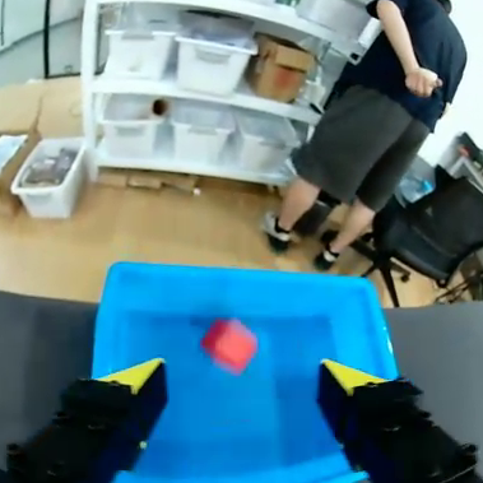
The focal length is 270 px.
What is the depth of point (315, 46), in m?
1.06
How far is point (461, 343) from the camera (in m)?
0.33
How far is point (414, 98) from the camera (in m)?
0.56
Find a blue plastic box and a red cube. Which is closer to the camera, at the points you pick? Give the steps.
Blue plastic box: pixel (207, 467), depth ≈ 17.1 cm
Red cube: pixel (228, 344), depth ≈ 20.2 cm
Comparison: 17.1 < 20.2
Answer: blue plastic box
